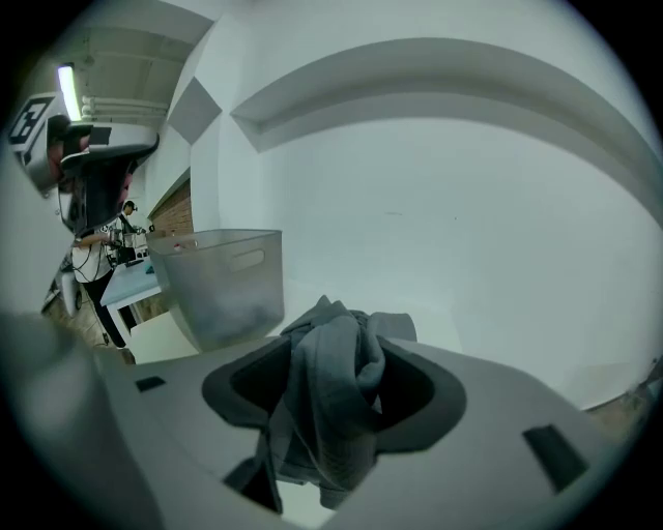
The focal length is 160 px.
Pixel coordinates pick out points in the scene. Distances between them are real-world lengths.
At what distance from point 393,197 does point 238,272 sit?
0.416 metres

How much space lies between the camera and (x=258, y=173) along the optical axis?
593 mm

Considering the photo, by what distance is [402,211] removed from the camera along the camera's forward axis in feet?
1.310

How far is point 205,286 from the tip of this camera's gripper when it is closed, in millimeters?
196

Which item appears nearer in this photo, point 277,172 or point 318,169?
point 318,169

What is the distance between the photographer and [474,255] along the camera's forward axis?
1.095 ft

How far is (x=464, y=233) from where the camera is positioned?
336 millimetres

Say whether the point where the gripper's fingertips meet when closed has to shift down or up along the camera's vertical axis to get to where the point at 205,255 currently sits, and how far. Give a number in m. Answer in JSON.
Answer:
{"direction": "up", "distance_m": 0.065}

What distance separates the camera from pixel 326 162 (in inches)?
17.89

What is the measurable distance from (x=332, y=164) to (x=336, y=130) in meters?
0.112

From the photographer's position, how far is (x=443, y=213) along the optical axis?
0.350 metres

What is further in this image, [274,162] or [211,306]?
[274,162]

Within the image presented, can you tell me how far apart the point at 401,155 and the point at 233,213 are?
61.2cm

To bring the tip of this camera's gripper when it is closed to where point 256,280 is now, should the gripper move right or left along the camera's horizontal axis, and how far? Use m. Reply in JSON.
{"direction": "left", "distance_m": 0.134}

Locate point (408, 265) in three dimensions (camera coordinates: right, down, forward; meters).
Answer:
(0.227, 0.006, 0.430)

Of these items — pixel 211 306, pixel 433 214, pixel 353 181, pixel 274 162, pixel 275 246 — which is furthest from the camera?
pixel 274 162

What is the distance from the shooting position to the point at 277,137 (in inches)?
19.96

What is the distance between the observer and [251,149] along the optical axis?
1.762ft

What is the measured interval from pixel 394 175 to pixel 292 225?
15.45 inches

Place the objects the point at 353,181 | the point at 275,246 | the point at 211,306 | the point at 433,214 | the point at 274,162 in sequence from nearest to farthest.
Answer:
the point at 211,306 < the point at 275,246 < the point at 433,214 < the point at 353,181 < the point at 274,162

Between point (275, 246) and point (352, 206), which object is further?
point (352, 206)

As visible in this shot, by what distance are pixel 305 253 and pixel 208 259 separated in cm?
41.4

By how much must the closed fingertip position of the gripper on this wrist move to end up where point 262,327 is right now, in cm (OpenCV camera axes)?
(-14.4, 8.9, 21.0)

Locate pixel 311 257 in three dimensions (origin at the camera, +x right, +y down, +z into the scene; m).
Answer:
(-0.074, -0.024, 0.583)

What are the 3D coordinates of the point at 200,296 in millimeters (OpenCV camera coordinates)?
(-190, 48, 187)

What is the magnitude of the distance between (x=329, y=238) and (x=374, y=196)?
0.652 ft

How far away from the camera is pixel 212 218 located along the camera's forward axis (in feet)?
1.735
